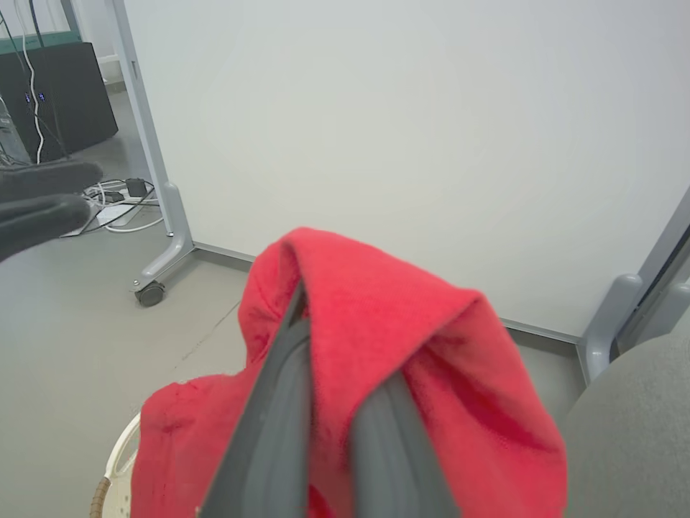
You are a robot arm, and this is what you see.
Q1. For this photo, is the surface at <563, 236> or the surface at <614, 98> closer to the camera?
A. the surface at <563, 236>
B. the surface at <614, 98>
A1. B

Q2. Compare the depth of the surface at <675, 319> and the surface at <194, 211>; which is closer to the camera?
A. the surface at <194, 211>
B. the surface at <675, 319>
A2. B

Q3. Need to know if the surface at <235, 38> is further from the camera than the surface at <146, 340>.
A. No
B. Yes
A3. A

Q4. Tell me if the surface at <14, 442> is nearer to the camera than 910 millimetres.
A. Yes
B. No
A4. A

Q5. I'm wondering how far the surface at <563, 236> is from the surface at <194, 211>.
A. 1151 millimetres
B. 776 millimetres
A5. B

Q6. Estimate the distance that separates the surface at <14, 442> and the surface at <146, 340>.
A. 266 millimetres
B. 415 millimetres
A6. A

